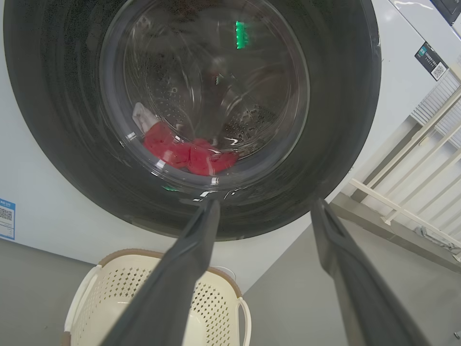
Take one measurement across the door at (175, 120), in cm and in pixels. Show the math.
True size ~ 45.4 cm
Edges: (25, 120), (372, 120)
Size in pixels = 372 - 25 = 347 px
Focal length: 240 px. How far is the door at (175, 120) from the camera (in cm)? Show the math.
Distance from the camera = focal length * true size / size in pixels = 240 * 45.4 / 347 = 31.4 cm
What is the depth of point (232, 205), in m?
0.396
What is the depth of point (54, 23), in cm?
24.0
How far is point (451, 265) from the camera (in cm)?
186.3
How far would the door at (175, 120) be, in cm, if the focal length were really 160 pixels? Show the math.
Distance from the camera = focal length * true size / size in pixels = 160 * 45.4 / 347 = 20.9 cm
